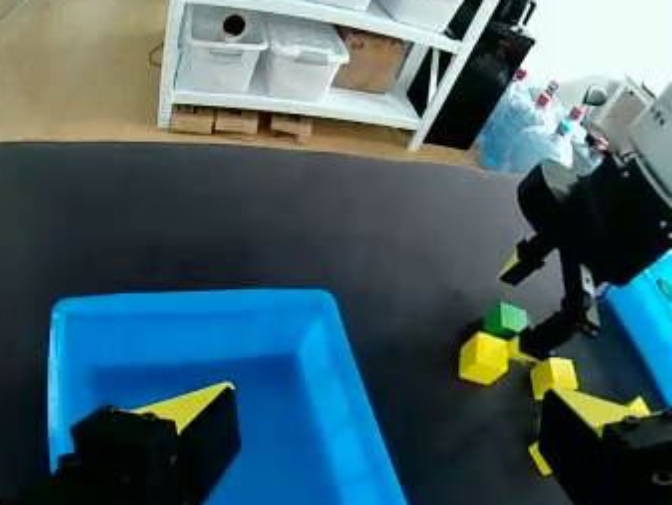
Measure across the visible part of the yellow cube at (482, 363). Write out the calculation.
True size ~ 4.0 cm
Edge pixels: (477, 381), (492, 335)
Size in pixels = sqrt((492 - 477)**2 + (381 - 335)**2) = 48 px
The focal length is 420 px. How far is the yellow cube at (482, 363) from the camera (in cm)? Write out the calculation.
Distance from the camera = focal length * true size / size in pixels = 420 * 4.0 / 48 = 35.0 cm
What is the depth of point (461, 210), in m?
0.489
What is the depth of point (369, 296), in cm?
35.4
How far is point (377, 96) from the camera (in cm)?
179.0
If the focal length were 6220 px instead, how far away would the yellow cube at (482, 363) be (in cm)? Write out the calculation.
Distance from the camera = focal length * true size / size in pixels = 6220 * 4.0 / 48 = 518.3 cm
